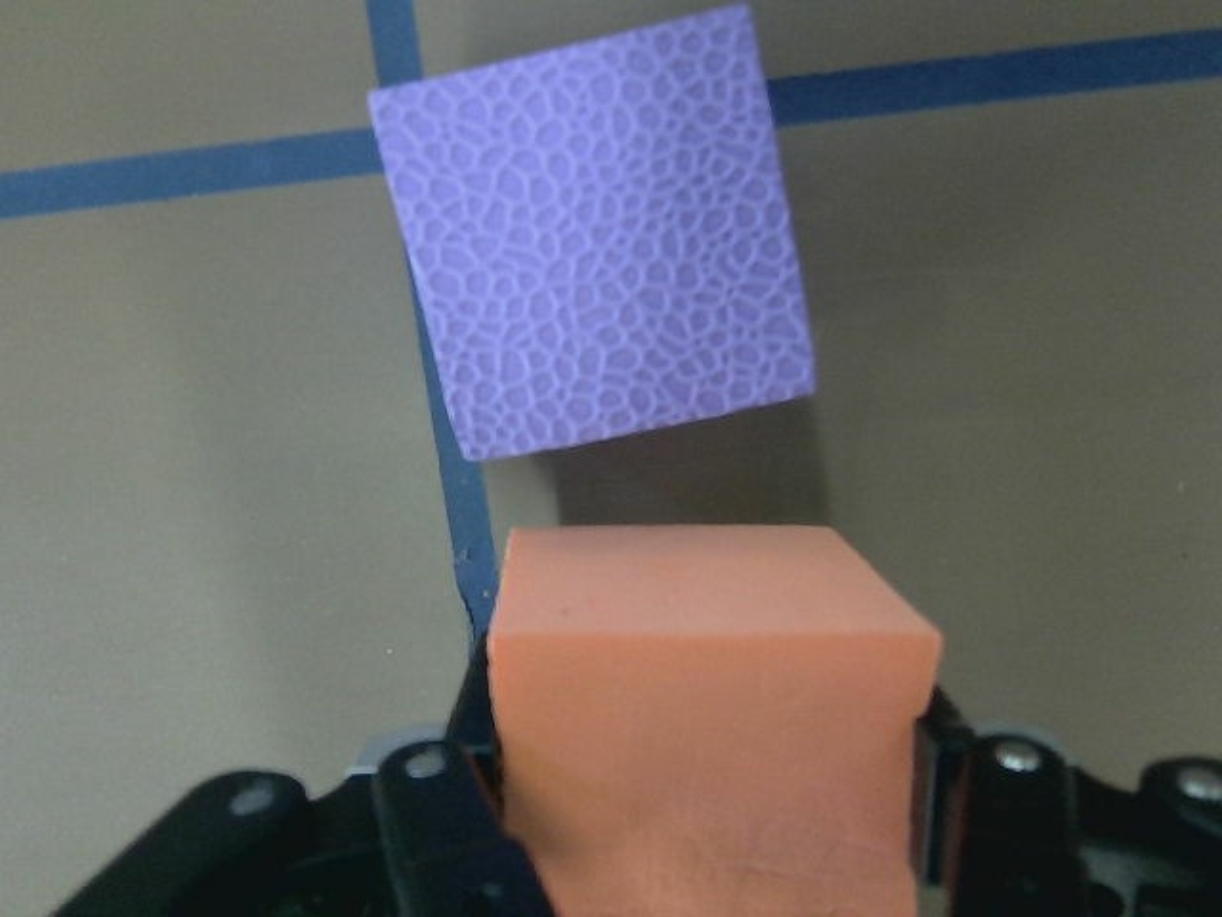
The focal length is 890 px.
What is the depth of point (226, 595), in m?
0.217
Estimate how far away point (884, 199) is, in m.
0.194
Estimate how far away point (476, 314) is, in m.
0.138
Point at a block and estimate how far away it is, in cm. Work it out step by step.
Location: (711, 688)
Edge pixels: (497, 721), (913, 721)
Size in pixels = 913 - 497 = 416 px
Physical size ≈ 5.6 cm
Distance from the camera = focal length · physical size / size in pixels = 890 · 5.6 / 416 = 12.0 cm
